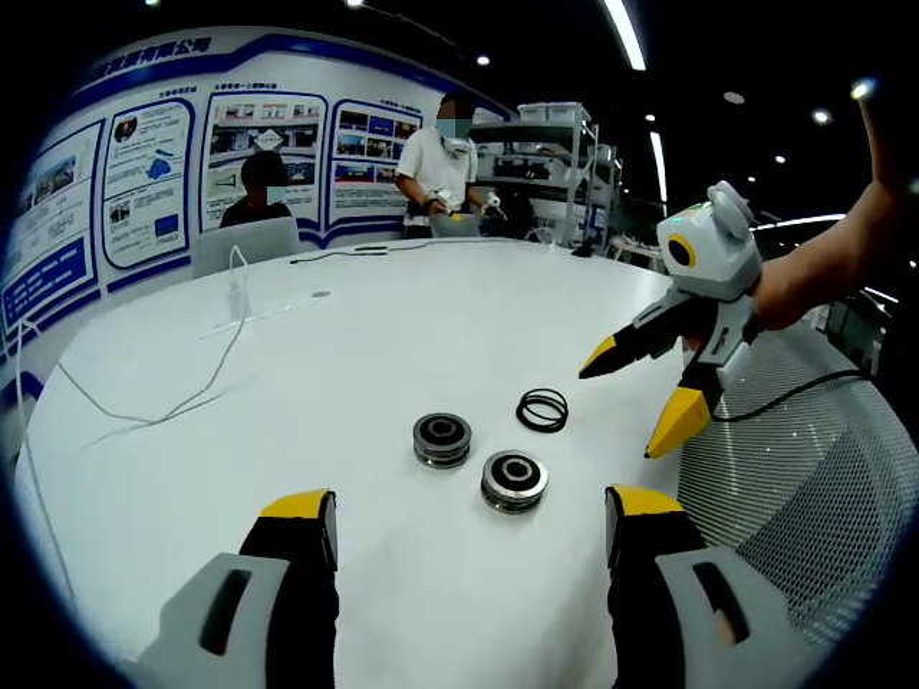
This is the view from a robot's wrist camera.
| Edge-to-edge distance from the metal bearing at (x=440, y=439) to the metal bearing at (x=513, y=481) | 21 mm |
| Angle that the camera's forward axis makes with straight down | 64 degrees |
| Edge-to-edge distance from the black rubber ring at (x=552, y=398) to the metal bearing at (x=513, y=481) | 54 mm |
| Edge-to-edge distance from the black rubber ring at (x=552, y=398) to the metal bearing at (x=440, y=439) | 57 mm |
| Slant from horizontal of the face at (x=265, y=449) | 0 degrees |
